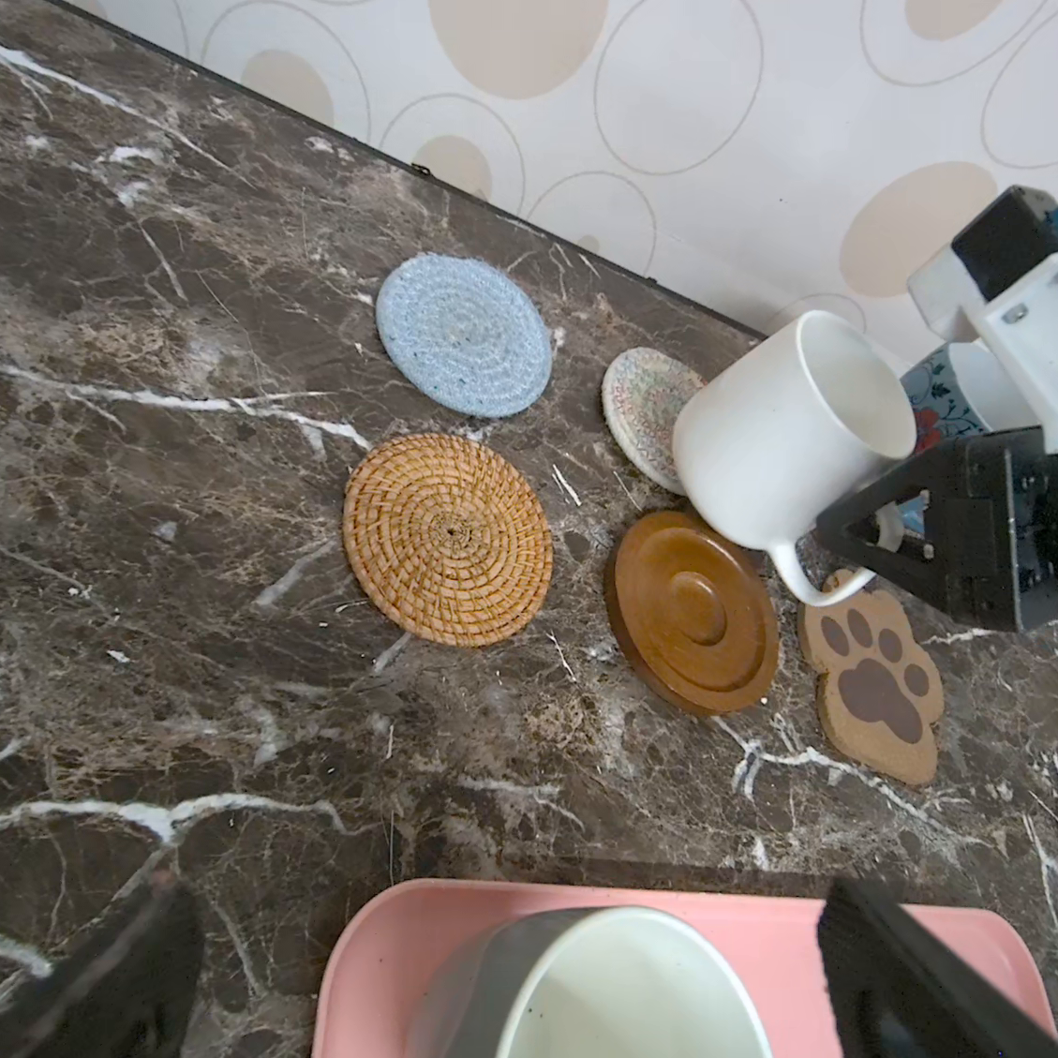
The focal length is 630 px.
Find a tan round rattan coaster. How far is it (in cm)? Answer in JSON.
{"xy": [448, 536], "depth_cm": 30.2}
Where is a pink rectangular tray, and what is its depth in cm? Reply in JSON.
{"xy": [423, 916], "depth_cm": 23.0}
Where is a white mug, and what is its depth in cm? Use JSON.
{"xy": [797, 424], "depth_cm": 29.1}
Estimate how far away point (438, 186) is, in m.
0.411
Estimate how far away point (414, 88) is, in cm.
40.3
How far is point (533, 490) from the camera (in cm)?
34.2
